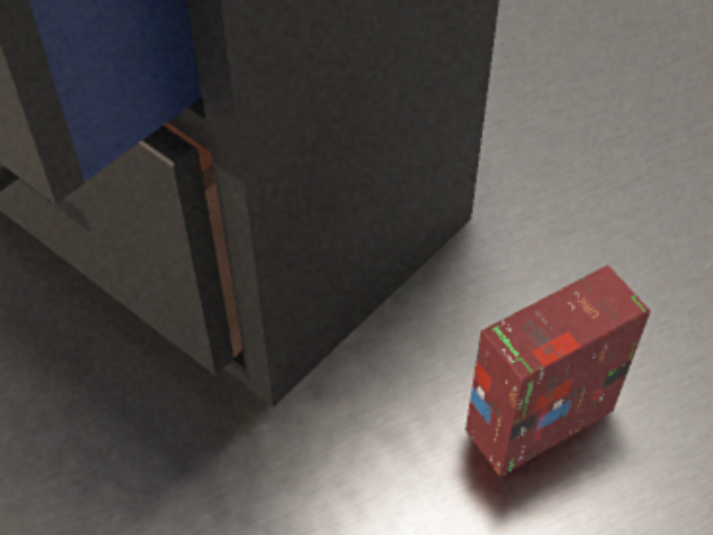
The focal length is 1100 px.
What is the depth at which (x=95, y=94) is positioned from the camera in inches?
13.59

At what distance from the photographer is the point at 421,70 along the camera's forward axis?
0.447m

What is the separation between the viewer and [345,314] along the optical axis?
51.8 centimetres

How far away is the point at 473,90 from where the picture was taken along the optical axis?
1.627 feet

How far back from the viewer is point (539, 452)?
1.609ft

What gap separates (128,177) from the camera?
1.392ft
